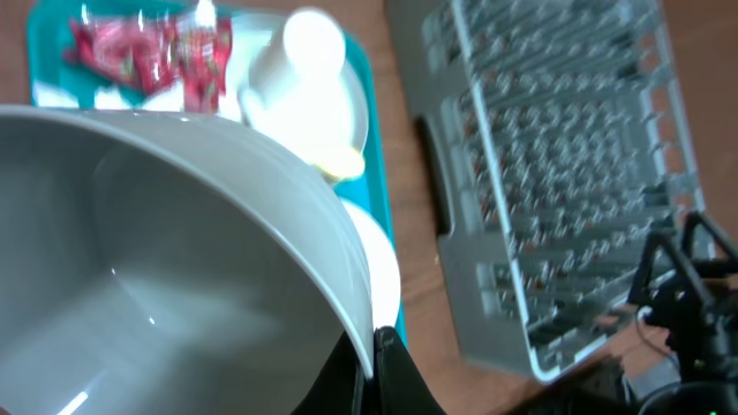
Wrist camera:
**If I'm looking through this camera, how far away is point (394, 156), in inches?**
17.9 in

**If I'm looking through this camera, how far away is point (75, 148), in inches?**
3.6 in

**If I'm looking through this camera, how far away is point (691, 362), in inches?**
15.2 in

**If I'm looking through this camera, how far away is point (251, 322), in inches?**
4.7 in

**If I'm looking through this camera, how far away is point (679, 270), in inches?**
14.1 in

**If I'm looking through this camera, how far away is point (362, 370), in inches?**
2.8 in

